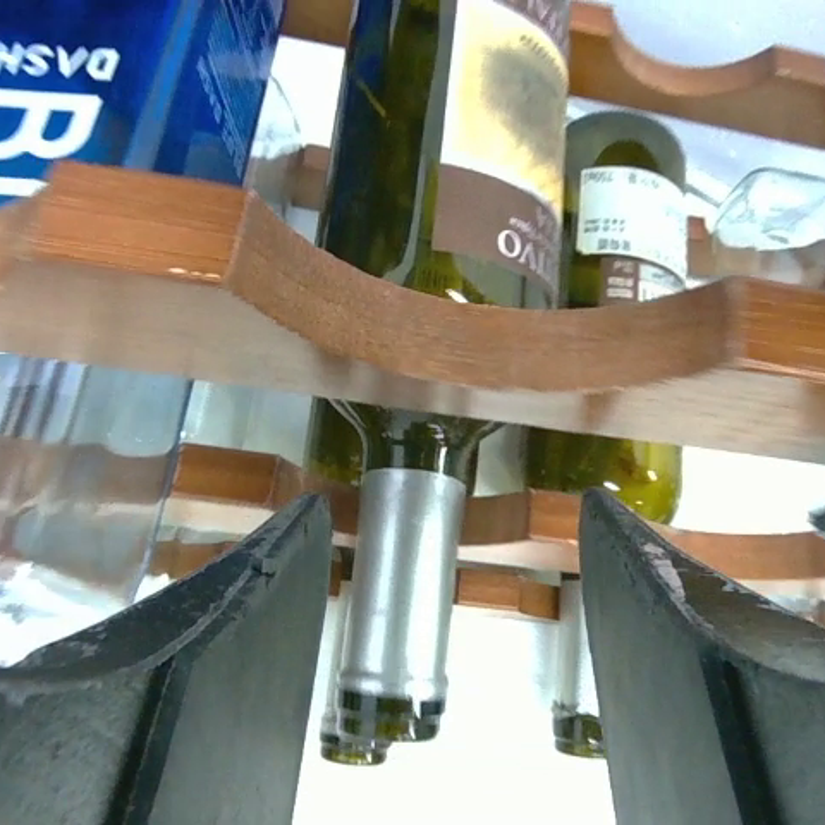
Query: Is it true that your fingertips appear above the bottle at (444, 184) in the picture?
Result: No.
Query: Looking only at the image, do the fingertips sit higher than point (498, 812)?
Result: Yes.
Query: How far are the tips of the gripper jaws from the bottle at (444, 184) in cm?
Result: 9.2 cm.
